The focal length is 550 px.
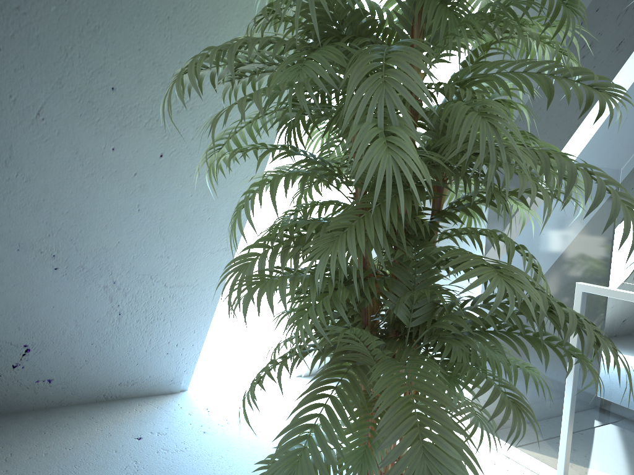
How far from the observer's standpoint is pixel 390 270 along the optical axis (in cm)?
121

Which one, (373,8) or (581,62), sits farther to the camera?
(581,62)

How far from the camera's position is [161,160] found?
195 cm

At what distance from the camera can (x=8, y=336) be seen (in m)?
2.27

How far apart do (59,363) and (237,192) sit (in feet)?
3.89

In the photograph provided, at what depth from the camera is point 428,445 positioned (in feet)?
2.85

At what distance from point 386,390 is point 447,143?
45cm

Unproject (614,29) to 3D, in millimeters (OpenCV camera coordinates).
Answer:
(1118, -783, 2063)

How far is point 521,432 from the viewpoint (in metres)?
2.41

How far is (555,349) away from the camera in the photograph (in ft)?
3.55

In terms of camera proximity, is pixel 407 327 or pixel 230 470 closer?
pixel 407 327

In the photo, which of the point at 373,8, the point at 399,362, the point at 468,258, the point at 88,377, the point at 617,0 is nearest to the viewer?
the point at 468,258

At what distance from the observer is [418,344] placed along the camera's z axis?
121cm

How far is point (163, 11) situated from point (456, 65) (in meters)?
1.15

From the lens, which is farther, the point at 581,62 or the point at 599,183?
the point at 581,62

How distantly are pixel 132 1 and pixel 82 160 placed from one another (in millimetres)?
564

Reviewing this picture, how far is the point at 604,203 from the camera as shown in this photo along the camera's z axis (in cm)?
209

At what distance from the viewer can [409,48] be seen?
3.12 feet

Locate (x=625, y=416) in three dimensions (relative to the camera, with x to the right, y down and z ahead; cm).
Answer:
(113, 66, 201)

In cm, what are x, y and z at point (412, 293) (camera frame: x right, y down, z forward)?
(20, 12, 115)

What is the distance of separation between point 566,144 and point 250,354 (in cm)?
228

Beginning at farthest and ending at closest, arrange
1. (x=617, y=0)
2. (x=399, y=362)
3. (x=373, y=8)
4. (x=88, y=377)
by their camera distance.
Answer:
(x=88, y=377)
(x=617, y=0)
(x=373, y=8)
(x=399, y=362)

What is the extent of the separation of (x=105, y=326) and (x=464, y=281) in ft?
5.59
